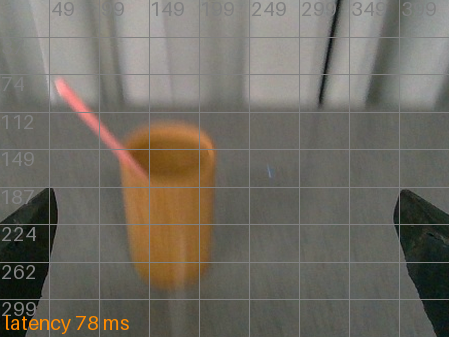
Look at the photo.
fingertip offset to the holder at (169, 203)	Left by 21 millimetres, down by 151 millimetres, forward by 161 millimetres.
